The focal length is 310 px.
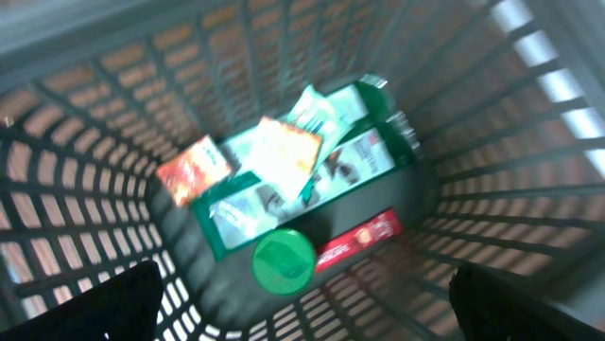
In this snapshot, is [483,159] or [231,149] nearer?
[483,159]

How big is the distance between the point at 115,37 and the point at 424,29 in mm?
289

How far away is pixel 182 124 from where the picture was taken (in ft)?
1.08

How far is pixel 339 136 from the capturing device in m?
0.40

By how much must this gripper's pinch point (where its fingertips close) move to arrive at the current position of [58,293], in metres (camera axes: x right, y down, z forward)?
(-0.160, 0.046, 0.103)

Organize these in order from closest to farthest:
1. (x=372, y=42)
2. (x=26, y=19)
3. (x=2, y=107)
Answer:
(x=26, y=19) < (x=2, y=107) < (x=372, y=42)

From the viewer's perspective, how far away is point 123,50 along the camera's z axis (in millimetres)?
204

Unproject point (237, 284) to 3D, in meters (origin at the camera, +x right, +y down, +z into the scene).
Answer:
(-0.084, 0.142, 0.382)

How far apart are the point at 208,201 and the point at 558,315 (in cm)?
36.6

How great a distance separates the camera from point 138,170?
0.35 meters

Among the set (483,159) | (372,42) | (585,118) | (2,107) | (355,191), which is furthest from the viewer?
(355,191)

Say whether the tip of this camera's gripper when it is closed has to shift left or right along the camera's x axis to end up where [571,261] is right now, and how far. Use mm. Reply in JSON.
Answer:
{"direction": "right", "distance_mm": 177}

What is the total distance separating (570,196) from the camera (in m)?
0.24

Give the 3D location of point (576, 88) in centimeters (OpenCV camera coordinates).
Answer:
(20.3, -6.2, 22.7)

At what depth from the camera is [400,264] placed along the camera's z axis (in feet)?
1.07

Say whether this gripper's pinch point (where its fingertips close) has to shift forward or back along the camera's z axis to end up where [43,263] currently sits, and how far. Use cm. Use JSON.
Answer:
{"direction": "forward", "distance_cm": 10.3}

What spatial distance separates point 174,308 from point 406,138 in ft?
1.15

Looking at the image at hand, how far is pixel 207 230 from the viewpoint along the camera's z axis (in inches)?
15.06

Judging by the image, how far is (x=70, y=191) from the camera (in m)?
0.25

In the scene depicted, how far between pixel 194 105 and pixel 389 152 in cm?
25.7

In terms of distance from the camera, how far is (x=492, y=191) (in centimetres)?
32.6

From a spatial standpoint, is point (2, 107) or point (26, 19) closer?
point (26, 19)

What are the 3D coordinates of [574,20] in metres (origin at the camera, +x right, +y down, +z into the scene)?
(0.184, -0.103, 0.208)

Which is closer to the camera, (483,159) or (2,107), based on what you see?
(2,107)

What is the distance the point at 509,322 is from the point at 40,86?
26.7 centimetres

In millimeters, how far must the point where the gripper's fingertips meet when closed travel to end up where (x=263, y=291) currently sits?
315

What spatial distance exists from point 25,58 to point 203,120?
176 millimetres
